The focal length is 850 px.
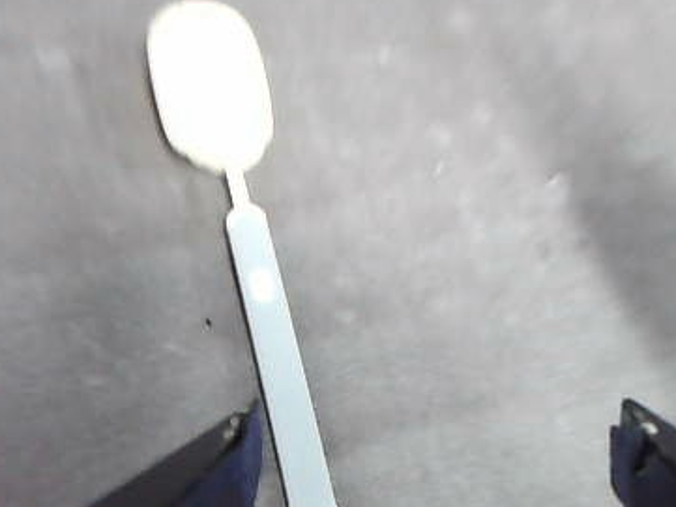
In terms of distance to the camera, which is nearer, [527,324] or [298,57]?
[527,324]

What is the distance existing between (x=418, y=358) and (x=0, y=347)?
0.180 m

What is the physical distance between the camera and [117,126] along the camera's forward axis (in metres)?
0.444

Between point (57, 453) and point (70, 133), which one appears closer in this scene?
point (57, 453)

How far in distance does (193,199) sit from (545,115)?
0.770 ft

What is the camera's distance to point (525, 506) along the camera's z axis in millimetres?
379

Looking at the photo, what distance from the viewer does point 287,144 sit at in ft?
1.525

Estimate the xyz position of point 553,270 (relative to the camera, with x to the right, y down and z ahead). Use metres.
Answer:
(0.119, 0.009, 0.461)

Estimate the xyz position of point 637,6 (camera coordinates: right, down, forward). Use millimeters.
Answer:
(226, -188, 626)

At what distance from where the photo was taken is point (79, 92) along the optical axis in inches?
17.71

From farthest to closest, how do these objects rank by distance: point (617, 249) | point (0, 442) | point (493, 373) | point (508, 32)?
point (508, 32)
point (617, 249)
point (493, 373)
point (0, 442)

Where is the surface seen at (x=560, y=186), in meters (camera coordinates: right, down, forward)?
(0.133, -0.041, 0.498)

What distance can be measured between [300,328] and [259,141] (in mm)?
95

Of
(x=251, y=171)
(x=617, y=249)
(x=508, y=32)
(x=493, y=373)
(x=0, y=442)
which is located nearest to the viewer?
(x=0, y=442)

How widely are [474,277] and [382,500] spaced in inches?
5.25

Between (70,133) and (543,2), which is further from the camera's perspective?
(543,2)

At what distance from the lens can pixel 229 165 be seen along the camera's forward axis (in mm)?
422

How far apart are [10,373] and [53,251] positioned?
6.0 cm

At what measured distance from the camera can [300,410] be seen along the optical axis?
0.363 m

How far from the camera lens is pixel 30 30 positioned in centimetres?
46.5

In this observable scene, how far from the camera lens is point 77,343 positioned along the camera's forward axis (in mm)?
374

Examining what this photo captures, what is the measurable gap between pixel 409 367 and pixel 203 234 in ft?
0.387

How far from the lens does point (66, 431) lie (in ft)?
1.156
